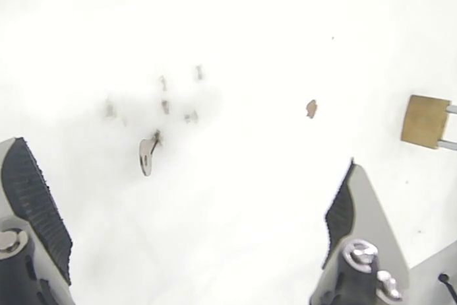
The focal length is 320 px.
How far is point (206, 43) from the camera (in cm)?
18.5
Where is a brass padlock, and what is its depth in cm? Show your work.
Location: (426, 115)
Edges: (440, 147), (449, 101)
Size in the image = √((449 − 440)² + (147 − 101)²) = 47 px
Real size ≈ 4.0 cm
Depth = focal length × real size / size in the image = 320 × 4.0 / 47 = 27.2 cm
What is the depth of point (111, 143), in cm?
17.9
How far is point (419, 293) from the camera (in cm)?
195.0
